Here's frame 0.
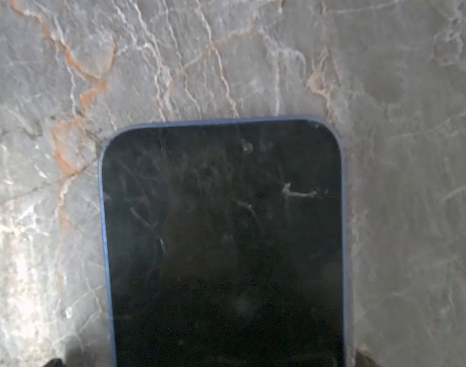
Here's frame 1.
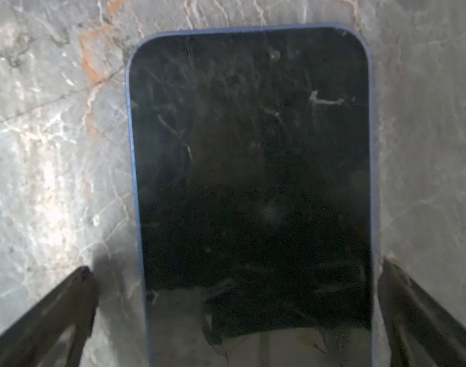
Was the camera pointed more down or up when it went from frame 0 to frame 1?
Down
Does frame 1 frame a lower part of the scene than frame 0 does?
Yes
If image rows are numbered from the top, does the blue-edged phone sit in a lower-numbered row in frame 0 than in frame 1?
No
